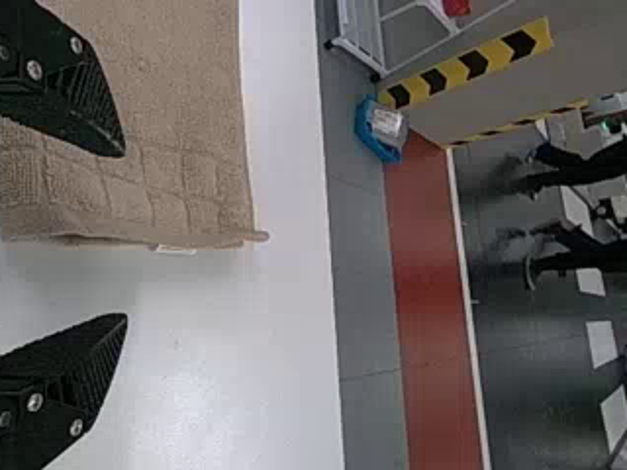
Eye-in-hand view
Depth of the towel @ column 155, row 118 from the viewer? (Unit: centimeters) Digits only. 27.6
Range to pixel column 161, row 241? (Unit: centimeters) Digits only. 25.0
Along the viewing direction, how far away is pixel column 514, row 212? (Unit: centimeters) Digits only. 403.2
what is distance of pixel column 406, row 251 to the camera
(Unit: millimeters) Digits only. 2246
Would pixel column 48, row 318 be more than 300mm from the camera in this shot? No.
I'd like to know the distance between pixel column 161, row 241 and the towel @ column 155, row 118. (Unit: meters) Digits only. 0.087
